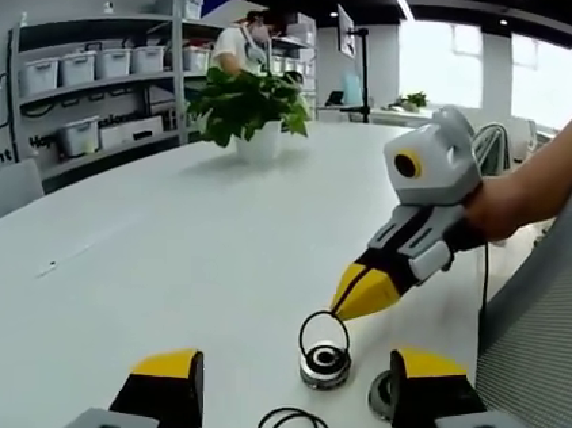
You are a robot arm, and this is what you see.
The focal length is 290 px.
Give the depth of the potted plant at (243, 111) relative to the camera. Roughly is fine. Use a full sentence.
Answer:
The potted plant at (243, 111) sits 78 centimetres from the camera.
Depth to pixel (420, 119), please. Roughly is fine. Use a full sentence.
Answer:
Pixel (420, 119) sits 289 centimetres from the camera.
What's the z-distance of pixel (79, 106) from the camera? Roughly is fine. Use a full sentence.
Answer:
In camera coordinates, pixel (79, 106) has a depth of 198 centimetres.
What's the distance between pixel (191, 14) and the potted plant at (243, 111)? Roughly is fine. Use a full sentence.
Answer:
The real-world distance between pixel (191, 14) and the potted plant at (243, 111) is approximately 230 centimetres.
